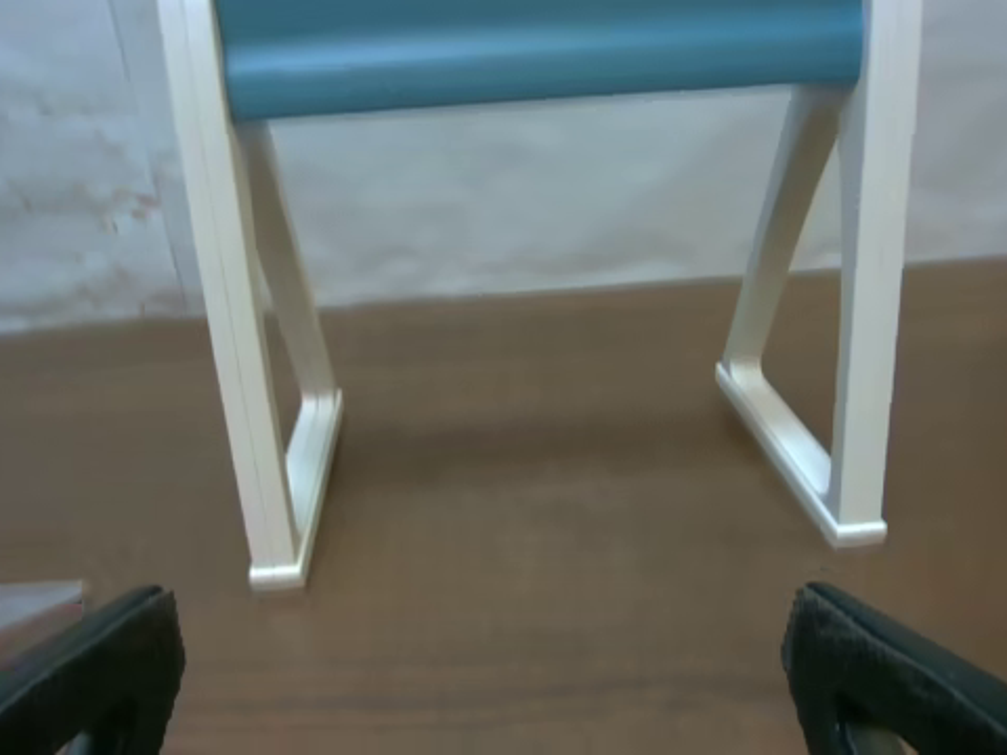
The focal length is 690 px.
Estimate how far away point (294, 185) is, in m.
0.58
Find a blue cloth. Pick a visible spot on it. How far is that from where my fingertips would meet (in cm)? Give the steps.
Where the fingertips would meet: at (482, 593), depth ≈ 9.9 cm
Blue cloth: at (324, 55), depth ≈ 27.4 cm
Ahead = object depth - fingertip depth = 27.4 - 9.9 = 17.5 cm
Right of the fingertips ≈ -6.3 cm
Down from the fingertips ≈ -16.1 cm
Distance = √(ahead² + right² + down²) = √(17.5² + (-6.3)² + (-16.1)²) = 24.6 cm
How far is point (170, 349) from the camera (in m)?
0.57
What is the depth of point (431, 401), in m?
0.48
